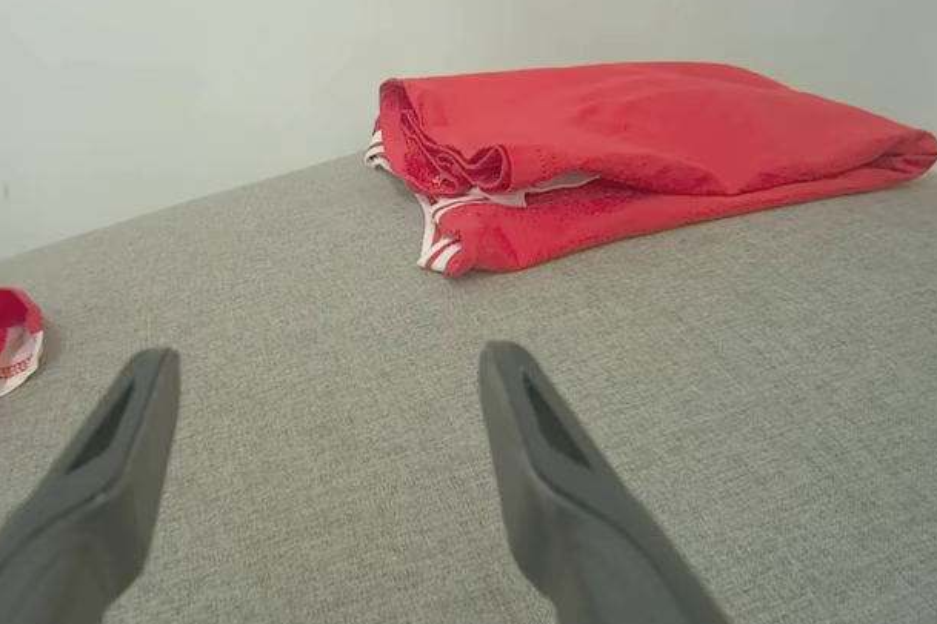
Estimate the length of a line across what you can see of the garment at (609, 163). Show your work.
Real span ~ 23.1 cm
Edge pixels: (402, 179), (934, 138)
Apparent span = sqrt((934 - 402)**2 + (179 - 138)**2) = 534 px
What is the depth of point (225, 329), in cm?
30.6
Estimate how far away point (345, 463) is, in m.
0.234
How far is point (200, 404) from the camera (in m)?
0.268
